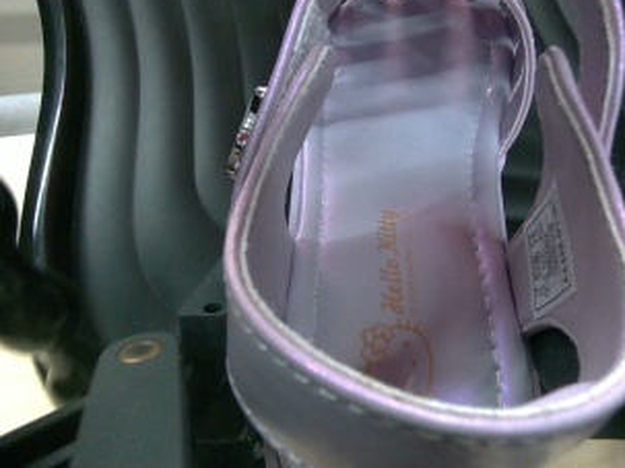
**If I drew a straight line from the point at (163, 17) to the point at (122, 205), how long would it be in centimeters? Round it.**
8 cm

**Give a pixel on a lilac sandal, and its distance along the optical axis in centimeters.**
(423, 258), 9 cm

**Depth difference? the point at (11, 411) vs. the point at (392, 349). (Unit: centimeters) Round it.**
15 cm

